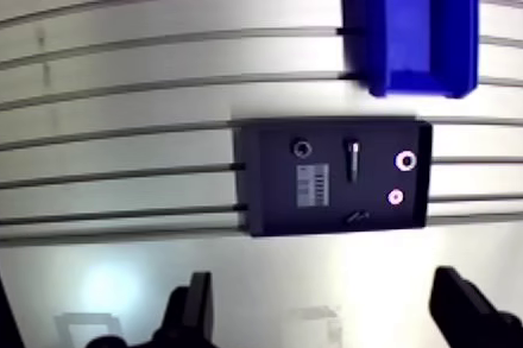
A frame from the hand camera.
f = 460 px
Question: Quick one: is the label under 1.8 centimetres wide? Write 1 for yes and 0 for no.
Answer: 0

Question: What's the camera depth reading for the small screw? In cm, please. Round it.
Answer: Roughly 53 centimetres

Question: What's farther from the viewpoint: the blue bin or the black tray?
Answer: The black tray

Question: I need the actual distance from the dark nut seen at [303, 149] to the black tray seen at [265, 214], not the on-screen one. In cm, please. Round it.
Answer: Roughly 9 centimetres

